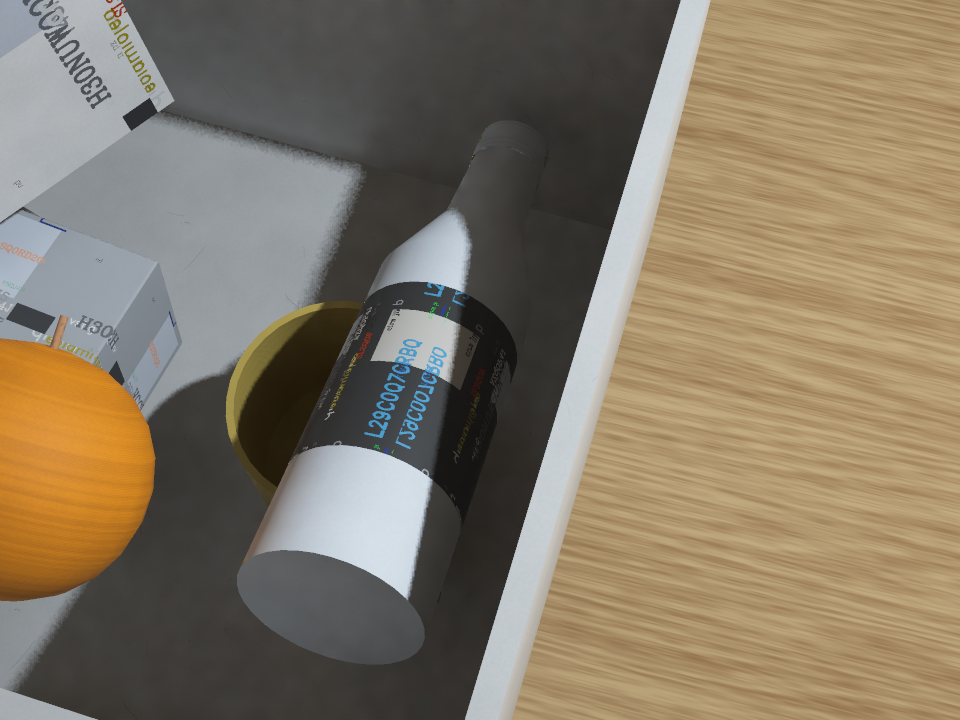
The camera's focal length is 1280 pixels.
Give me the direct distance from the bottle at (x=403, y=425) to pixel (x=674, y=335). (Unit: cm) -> 22.6 centimetres
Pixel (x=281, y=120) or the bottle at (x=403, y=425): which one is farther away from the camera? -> pixel (x=281, y=120)
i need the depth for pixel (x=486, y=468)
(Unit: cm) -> 56.4 centimetres
